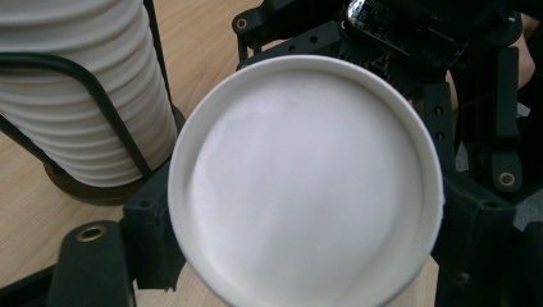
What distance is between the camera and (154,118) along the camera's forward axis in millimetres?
181

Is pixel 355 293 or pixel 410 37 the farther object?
pixel 410 37

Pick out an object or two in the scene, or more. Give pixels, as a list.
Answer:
- black wire holder (96, 101)

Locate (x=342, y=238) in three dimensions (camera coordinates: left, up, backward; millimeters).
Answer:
(-19, -22, -73)

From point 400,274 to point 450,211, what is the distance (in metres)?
0.022

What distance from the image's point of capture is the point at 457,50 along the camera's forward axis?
10.2cm

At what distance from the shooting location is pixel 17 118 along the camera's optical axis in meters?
0.145

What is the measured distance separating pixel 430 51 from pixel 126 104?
0.485ft

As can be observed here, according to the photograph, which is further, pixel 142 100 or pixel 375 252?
pixel 142 100

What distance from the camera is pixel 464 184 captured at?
74mm

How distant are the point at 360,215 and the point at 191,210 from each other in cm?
4.5

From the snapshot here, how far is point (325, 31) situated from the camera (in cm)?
11.7

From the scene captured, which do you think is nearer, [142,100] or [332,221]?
[332,221]

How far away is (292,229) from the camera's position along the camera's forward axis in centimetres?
7.4

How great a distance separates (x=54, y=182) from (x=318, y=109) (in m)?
0.215

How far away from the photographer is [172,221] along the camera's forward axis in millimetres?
70

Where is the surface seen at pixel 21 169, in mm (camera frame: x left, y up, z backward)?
(192, -12, -212)

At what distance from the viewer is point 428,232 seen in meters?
0.068
